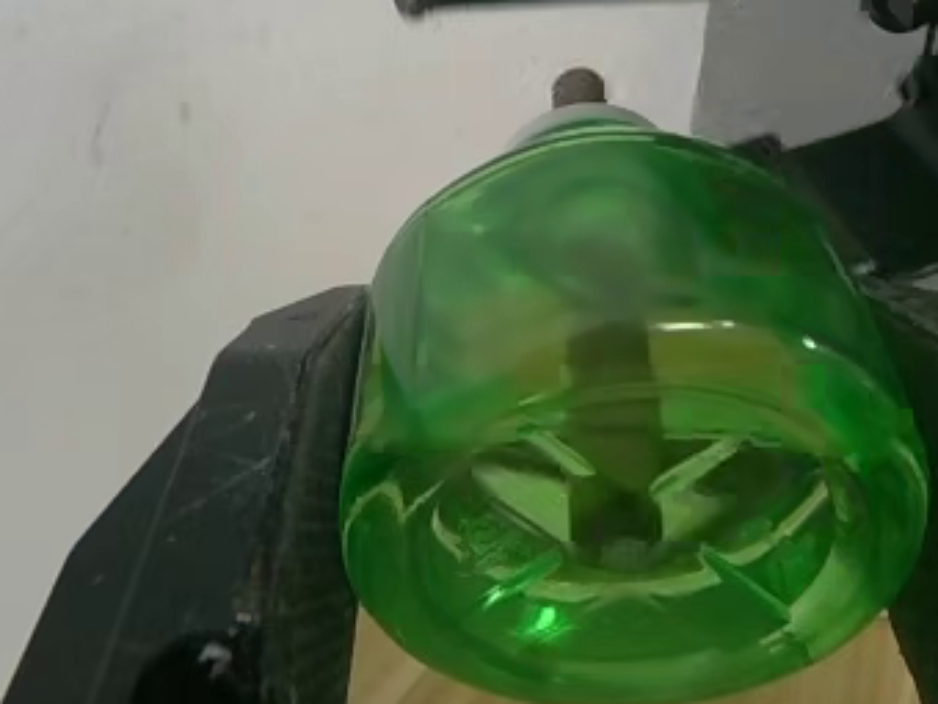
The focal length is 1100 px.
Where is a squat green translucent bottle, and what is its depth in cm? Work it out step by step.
Pixel: (635, 467)
Edges: (361, 374), (921, 457)
Apparent span = sqrt((921 - 361)^2 + (457 - 374)^2) = 566 px
True span: about 3.9 cm
Depth = focal length * true span / apparent span = 1100 * 3.9 / 566 = 7.6 cm
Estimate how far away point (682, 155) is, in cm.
9.1
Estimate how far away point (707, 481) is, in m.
0.077
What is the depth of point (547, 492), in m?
0.077
